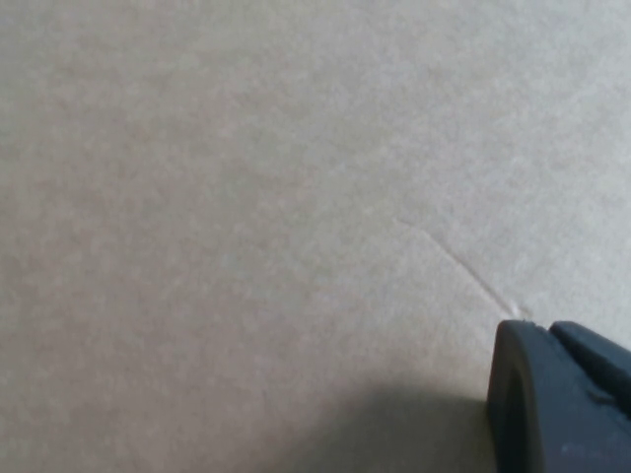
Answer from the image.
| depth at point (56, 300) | 4 in. |
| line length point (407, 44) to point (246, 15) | 2 in. |
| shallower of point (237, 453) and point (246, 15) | Point (237, 453). |
